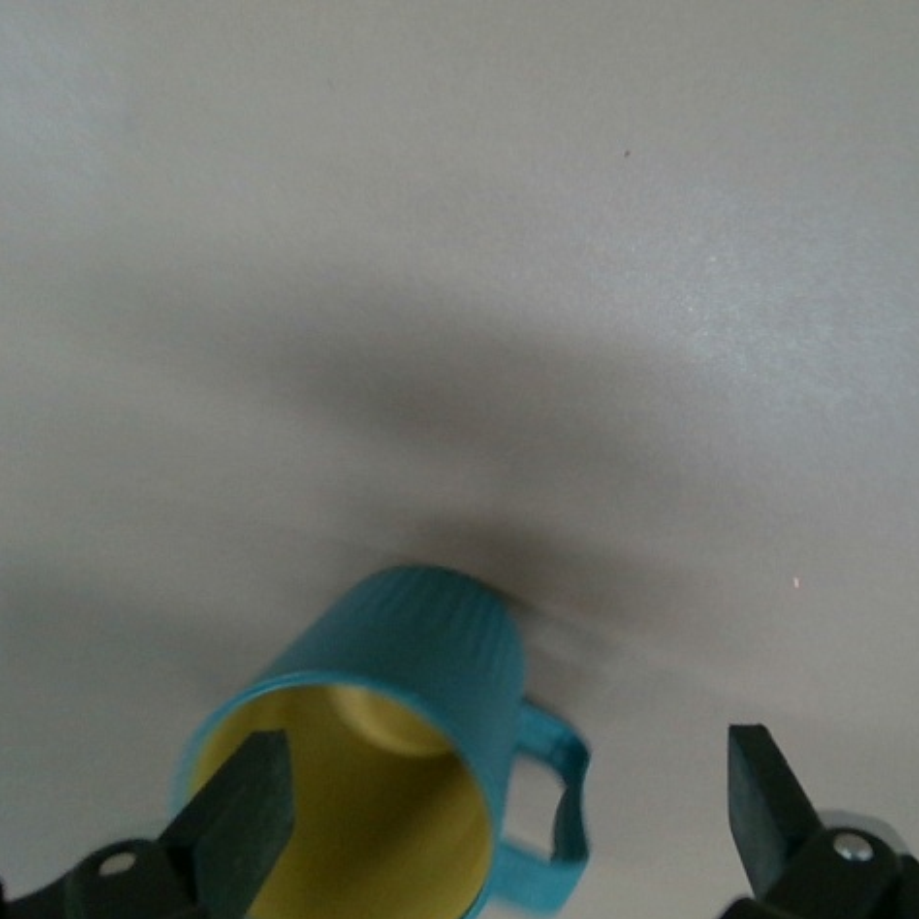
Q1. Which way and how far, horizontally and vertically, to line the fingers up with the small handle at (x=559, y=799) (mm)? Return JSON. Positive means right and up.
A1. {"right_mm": 12, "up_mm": -79}

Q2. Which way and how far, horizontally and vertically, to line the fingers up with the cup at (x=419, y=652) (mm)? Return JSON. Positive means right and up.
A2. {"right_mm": -28, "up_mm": 3}

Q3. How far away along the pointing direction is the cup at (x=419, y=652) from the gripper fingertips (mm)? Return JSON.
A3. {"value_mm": 47}

